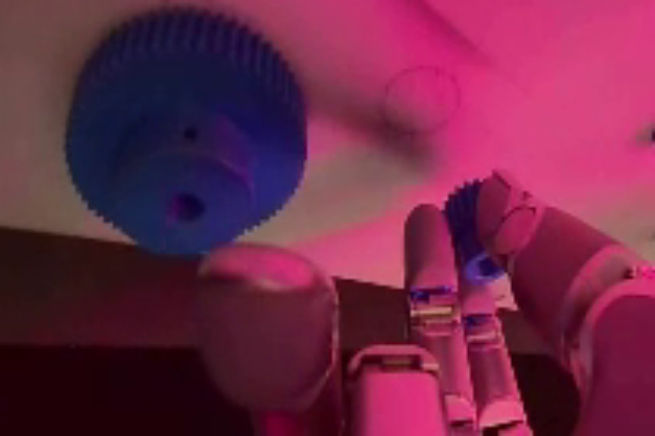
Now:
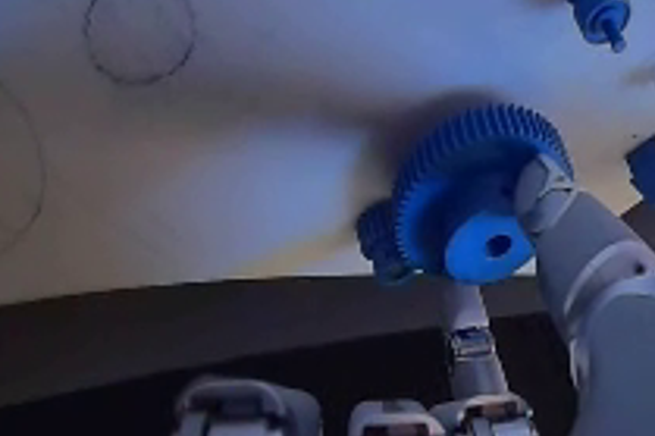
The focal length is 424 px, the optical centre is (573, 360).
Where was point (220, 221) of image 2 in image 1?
[384, 239]
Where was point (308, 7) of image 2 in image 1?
[517, 125]
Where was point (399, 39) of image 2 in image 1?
[554, 152]
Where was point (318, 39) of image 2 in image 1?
[512, 143]
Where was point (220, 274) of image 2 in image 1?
[357, 279]
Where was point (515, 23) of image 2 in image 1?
[619, 154]
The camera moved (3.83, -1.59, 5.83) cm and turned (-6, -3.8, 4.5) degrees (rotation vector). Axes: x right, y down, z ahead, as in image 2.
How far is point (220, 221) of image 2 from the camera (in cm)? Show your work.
In image 1: (384, 239)
Lens distortion: too large to triangulate
Depth: about 9.9 cm
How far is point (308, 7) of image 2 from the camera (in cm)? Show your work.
In image 1: (517, 125)
Lens distortion: too large to triangulate
Depth: about 6.4 cm
